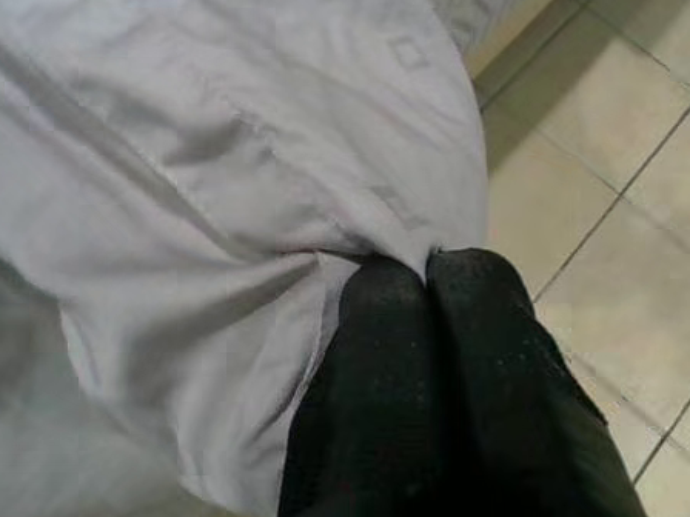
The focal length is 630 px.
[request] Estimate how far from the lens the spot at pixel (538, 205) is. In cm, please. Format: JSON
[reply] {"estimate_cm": 70.6}
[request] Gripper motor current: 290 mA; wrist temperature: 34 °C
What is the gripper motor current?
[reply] 290 mA
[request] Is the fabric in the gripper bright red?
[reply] No, the fabric held by the gripper is a pale grey or off-white.
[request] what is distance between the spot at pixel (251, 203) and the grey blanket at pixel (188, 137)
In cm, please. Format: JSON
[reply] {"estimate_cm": 2.0}
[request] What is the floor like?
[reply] The floor is covered in beige tiles with dark grout lines.
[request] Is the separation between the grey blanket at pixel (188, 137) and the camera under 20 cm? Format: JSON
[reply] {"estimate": true}
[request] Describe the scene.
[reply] Two dark gripper fingers reach in from the bottom and pinch a pale grey, wrinkled fabric. The fabric fills most of the left and upper part of the view. Light tiles are visible on the right.
